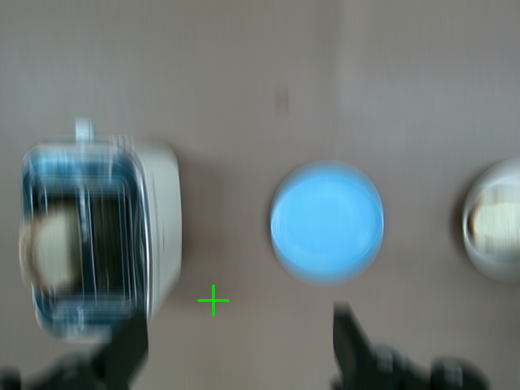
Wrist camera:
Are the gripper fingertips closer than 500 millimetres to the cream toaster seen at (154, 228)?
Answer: Yes.
